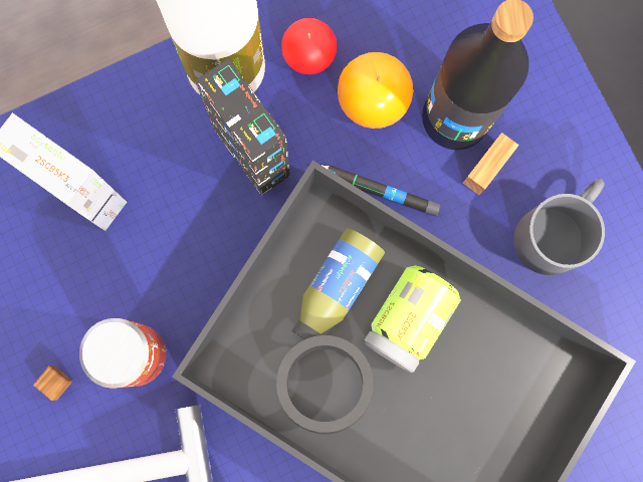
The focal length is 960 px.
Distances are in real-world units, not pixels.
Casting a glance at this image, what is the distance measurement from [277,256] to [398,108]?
0.20 m

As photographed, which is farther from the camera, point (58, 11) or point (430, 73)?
point (58, 11)

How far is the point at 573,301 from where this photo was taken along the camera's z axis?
1.04 metres

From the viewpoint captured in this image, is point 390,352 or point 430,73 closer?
point 390,352

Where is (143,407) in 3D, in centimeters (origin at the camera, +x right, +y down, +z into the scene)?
(-19.0, 17.7, 101.5)

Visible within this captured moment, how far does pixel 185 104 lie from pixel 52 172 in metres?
0.23

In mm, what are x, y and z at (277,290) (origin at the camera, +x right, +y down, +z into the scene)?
(-47, 54, 1031)

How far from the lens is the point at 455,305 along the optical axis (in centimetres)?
98.6

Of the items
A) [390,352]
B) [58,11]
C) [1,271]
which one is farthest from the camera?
[58,11]

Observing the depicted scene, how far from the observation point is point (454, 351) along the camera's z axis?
1025 millimetres

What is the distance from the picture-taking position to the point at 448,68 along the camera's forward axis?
87.5 centimetres

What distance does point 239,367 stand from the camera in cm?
102.0

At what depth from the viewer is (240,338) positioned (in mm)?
1024

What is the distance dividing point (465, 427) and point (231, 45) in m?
0.46

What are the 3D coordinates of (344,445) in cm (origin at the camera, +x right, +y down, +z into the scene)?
(2.4, 21.6, 101.0)

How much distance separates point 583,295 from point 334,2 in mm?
426

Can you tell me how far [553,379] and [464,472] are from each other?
0.449 ft

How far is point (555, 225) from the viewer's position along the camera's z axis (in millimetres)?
1044

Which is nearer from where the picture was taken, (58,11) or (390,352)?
(390,352)

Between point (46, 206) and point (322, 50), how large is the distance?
344mm

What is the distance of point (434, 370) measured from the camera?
102.2 centimetres

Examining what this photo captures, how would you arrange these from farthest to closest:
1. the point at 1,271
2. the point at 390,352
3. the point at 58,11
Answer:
the point at 58,11 → the point at 1,271 → the point at 390,352

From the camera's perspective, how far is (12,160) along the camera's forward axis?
876mm
